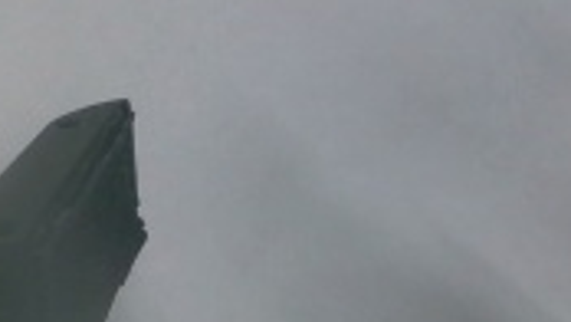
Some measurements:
Pixel (270, 274): less than 13 inches from camera? Write 1 for yes and 0 for no. 1
Give me the depth of pixel (474, 241). 5.4 inches.
Estimate the distance that separates pixel (260, 54) and pixel (474, 241). 2.4 inches.
What distance is pixel (260, 54) from the camera at? 6.3 inches.
Can you see whether pixel (372, 80) or pixel (549, 254) is farther from the camera? Pixel (372, 80).
